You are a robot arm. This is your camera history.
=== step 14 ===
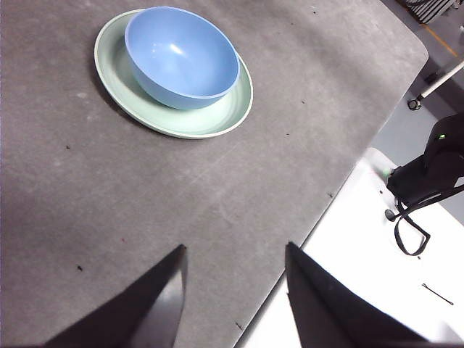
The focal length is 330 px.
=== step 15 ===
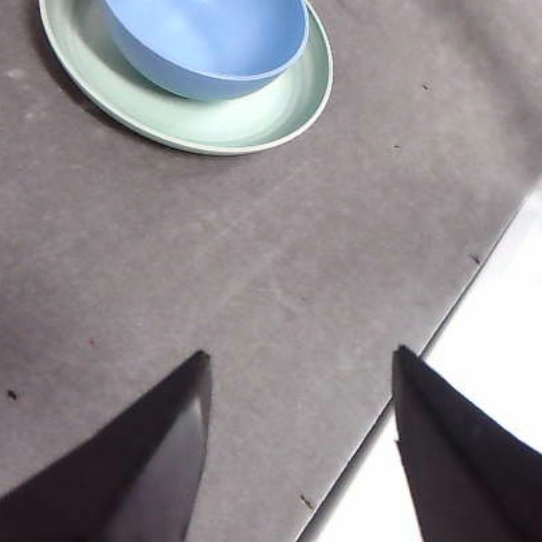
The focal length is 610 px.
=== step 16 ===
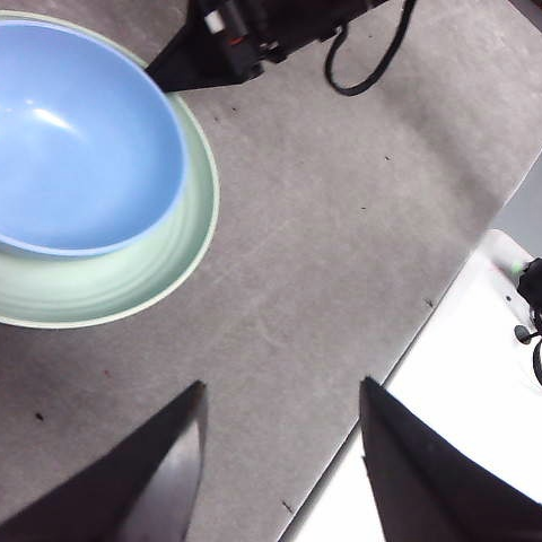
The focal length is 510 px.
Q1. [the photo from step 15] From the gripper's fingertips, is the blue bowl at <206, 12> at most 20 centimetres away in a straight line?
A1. No.

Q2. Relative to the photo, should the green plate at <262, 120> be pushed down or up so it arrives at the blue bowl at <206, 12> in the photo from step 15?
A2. Up.

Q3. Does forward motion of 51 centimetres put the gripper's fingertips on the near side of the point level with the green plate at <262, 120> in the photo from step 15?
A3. No.

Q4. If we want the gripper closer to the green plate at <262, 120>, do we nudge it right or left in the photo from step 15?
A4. Left.

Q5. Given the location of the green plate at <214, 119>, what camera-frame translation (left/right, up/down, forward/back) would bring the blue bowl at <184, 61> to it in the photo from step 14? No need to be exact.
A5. 4 centimetres right, then 8 centimetres down, then 2 centimetres back.

